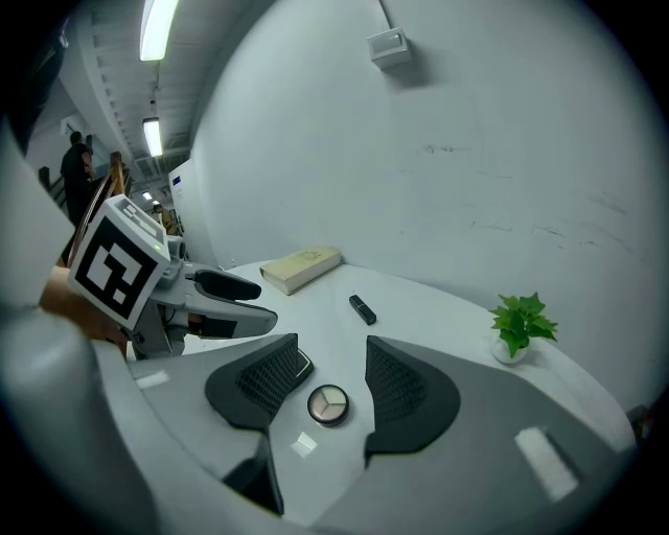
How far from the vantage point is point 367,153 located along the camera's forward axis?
0.347 m

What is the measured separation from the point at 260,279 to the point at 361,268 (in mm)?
326

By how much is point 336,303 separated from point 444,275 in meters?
0.271

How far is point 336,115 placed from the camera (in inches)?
13.62

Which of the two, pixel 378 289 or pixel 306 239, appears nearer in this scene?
pixel 378 289

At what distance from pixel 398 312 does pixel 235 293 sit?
29.2 centimetres

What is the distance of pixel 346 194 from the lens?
0.434 metres

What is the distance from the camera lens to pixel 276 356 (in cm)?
8.4

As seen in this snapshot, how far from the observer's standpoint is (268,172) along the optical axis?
62.6cm

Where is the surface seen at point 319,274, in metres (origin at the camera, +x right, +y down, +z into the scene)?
(-0.046, 0.037, 0.468)

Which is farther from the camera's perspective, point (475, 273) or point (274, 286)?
point (274, 286)

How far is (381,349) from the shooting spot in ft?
0.297

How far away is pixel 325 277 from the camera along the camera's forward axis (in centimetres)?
46.1

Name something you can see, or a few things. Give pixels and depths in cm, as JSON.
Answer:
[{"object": "round compact", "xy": [327, 405], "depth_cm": 14.8}]

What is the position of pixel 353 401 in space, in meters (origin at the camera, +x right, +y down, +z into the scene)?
(0.024, 0.178, 0.161)

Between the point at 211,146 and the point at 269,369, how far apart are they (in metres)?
1.831

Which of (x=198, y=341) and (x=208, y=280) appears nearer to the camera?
(x=208, y=280)

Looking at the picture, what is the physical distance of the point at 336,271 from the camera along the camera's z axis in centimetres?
49.2
